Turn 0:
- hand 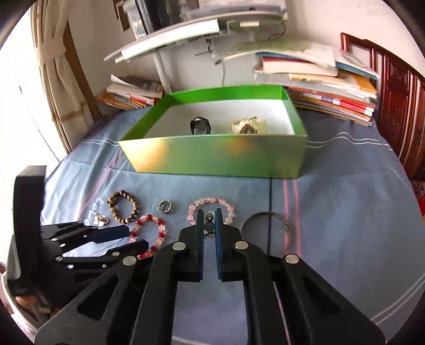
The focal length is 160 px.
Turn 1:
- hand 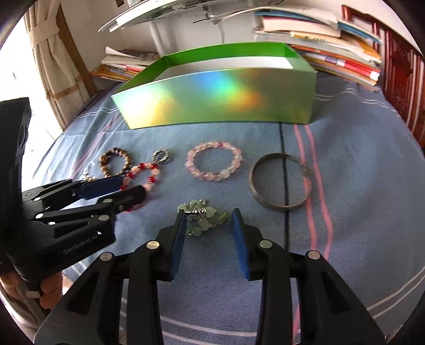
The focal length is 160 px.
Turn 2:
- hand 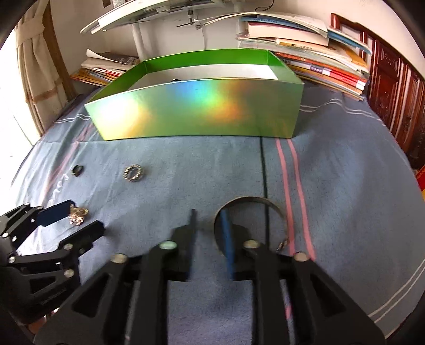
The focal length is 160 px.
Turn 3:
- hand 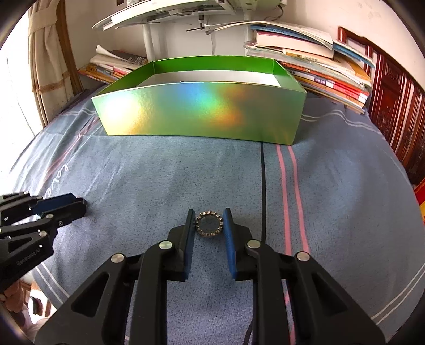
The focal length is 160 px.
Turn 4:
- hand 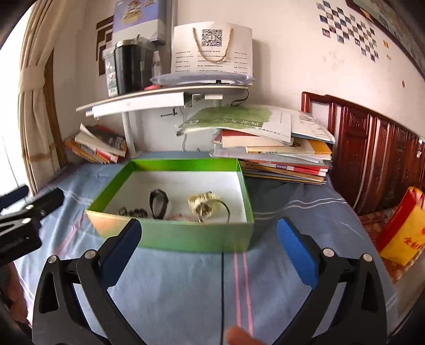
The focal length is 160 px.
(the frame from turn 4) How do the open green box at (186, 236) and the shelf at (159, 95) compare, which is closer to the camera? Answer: the open green box
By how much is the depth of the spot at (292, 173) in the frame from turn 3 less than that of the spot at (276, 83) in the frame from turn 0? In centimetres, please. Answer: 14.2cm
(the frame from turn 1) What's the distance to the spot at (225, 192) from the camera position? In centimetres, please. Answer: 14.6cm
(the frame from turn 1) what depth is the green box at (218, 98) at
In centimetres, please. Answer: 17.8cm
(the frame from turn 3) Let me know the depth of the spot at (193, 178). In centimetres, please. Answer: 16.0cm
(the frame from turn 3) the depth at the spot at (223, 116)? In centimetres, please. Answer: 17.3cm
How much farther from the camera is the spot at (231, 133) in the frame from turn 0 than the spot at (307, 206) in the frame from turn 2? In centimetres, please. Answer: 18.0cm
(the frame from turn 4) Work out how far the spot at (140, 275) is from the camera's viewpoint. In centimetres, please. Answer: 19.8cm
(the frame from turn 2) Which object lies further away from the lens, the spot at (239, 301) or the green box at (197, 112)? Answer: the green box at (197, 112)
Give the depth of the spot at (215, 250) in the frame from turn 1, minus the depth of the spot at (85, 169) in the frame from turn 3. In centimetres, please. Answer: -6.3cm
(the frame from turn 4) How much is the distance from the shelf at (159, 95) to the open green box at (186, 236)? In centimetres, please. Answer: 26.1cm
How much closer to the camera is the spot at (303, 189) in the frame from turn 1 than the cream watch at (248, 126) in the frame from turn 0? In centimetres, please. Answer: 13.0cm
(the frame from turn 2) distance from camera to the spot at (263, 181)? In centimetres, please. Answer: 14.8cm
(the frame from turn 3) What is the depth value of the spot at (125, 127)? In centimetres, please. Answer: 20.5cm
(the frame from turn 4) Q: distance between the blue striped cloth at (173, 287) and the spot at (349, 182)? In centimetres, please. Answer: 85.2cm
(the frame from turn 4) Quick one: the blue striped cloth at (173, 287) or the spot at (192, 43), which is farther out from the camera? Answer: the spot at (192, 43)
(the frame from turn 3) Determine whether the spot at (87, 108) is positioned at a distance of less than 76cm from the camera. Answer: yes
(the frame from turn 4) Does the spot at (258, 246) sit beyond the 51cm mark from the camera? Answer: no
